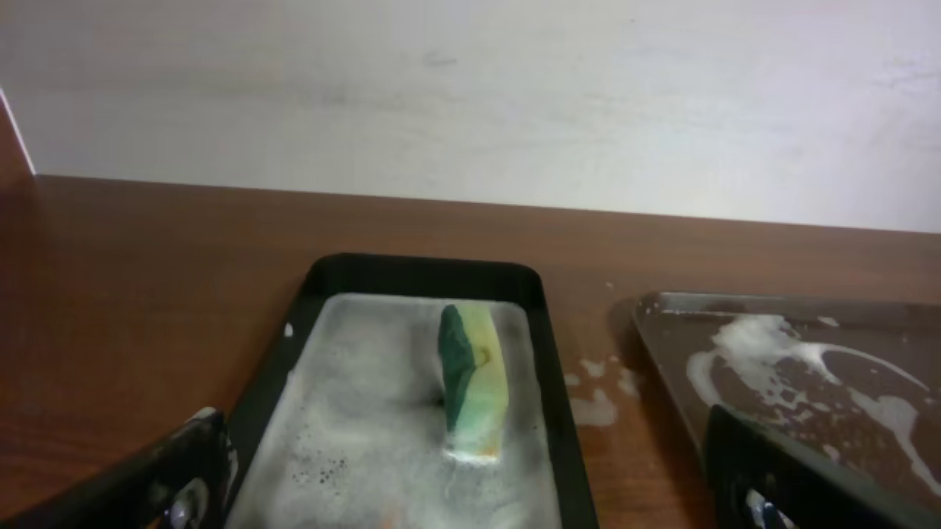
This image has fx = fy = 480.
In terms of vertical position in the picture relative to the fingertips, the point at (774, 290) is further up.
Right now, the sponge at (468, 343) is 21cm from the gripper tips.
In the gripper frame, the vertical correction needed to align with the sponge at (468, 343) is 11cm down.
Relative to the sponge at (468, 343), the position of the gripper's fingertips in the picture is lower.
